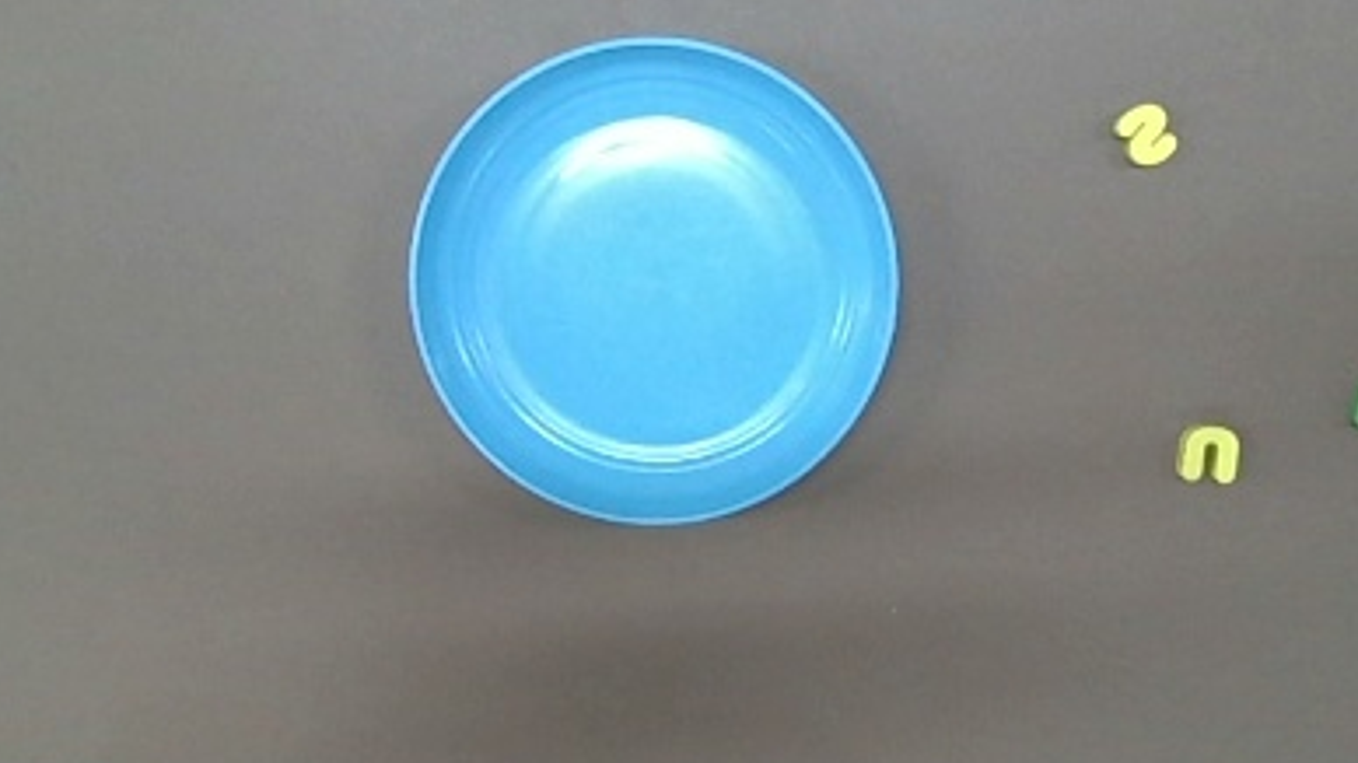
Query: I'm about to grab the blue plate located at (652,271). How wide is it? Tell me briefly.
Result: 19.7 centimetres wide.
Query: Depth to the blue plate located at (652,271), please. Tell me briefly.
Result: Roughly 56.5 centimetres.
